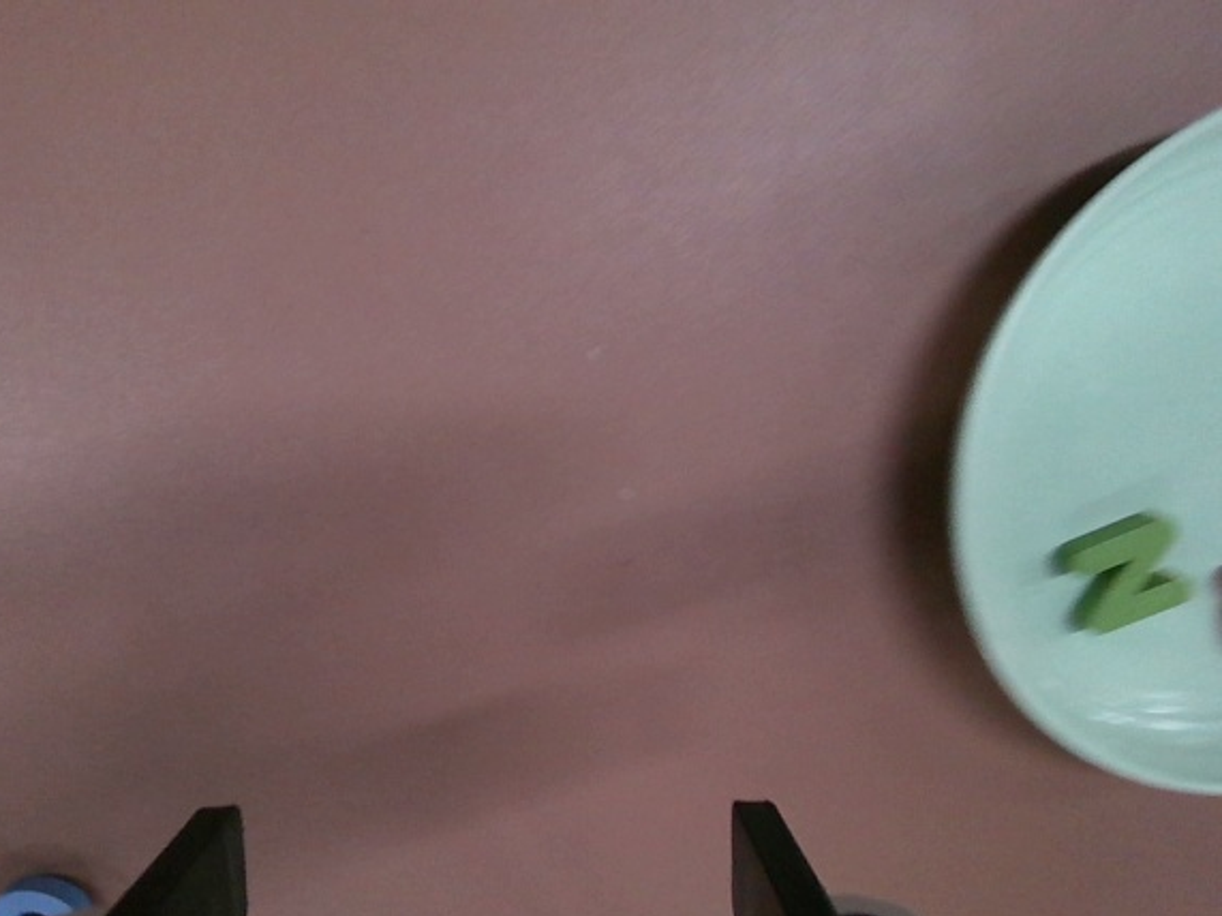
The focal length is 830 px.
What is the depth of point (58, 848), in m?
0.266
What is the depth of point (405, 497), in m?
0.244
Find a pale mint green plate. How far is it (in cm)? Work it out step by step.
Pixel: (1090, 426)
Opposite edges: (1087, 206), (1087, 758)
Span in the image = 758 − 206 = 552 px
Actual span ≈ 15.6 cm
Depth = focal length × actual span ÷ span in the image = 830 × 15.6 ÷ 552 = 23.5 cm
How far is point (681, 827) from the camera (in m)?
0.272
